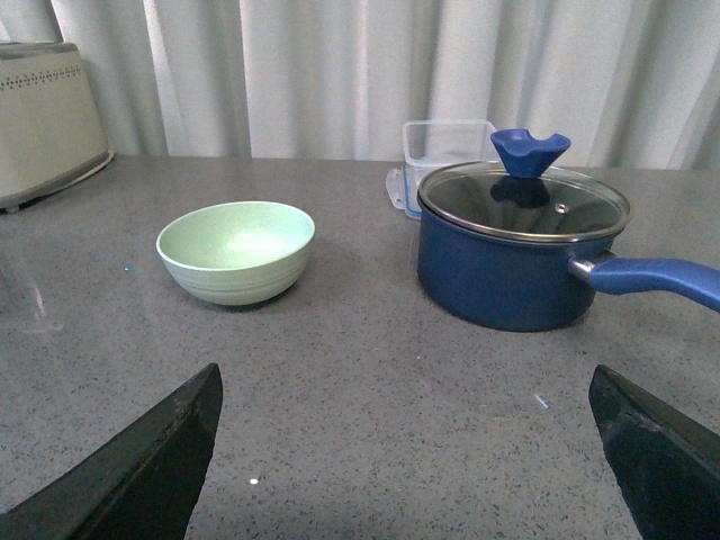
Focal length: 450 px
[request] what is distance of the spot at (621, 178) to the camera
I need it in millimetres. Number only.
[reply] 691
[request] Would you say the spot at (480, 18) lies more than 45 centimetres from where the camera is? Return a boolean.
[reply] true
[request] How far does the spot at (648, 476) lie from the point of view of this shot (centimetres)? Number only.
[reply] 8.2
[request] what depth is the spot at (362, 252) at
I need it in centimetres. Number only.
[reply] 47.9
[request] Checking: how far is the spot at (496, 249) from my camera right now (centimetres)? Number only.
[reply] 32.2
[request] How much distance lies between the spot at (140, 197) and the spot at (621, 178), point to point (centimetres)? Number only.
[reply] 71.8
